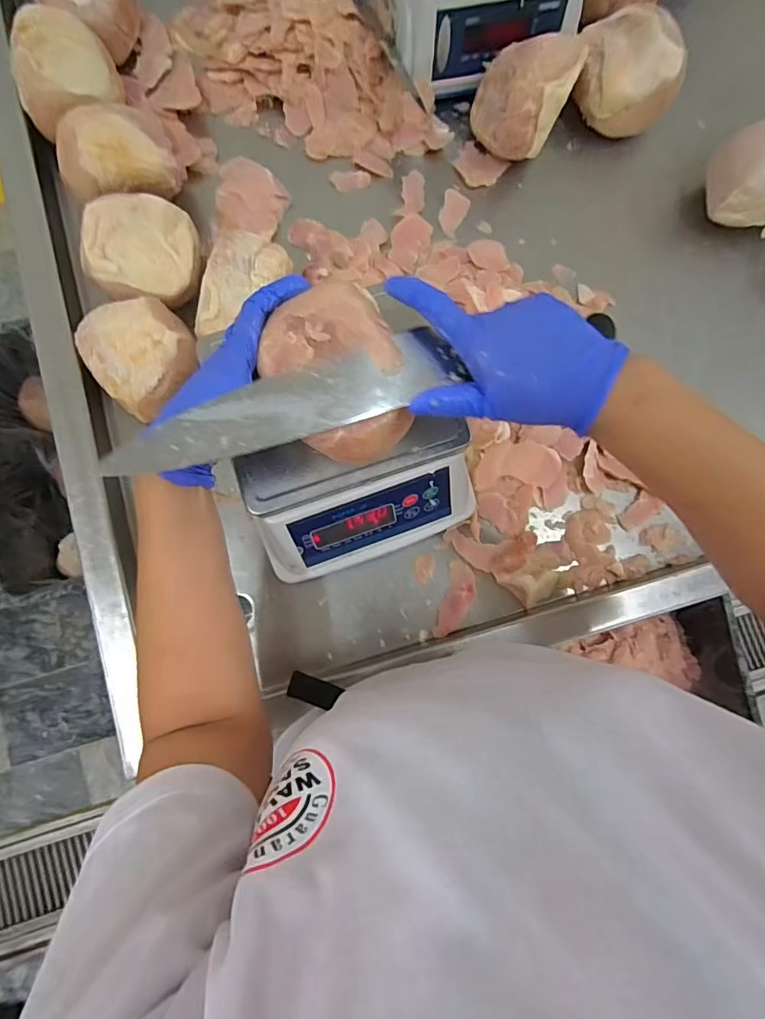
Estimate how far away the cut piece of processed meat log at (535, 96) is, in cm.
61.4
